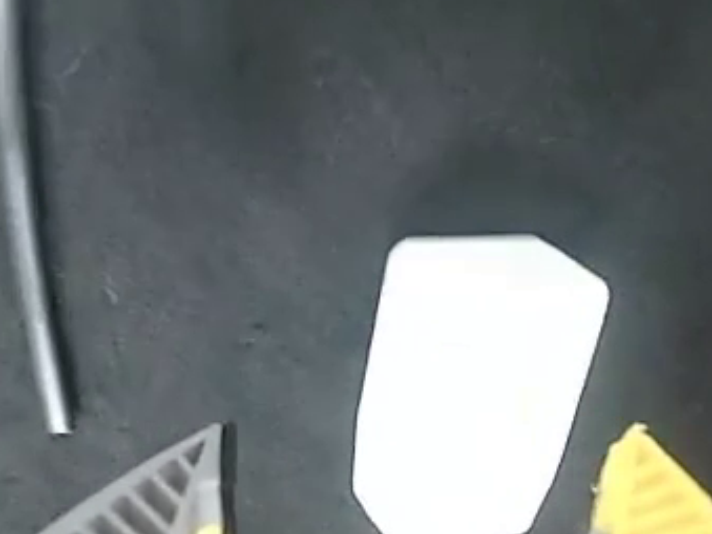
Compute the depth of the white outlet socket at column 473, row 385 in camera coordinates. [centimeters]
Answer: The camera sees the white outlet socket at column 473, row 385 at a depth of 13.5 cm.
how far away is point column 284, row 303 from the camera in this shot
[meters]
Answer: In this image, the depth of point column 284, row 303 is roughly 0.159 m.
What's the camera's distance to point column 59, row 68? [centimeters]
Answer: The distance between the lens and point column 59, row 68 is 14.0 cm.
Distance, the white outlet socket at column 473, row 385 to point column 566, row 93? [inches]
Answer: The 3D distance between the white outlet socket at column 473, row 385 and point column 566, row 93 comes to 1.9 in.
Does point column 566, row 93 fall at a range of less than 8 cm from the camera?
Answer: No
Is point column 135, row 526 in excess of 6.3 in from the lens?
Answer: No
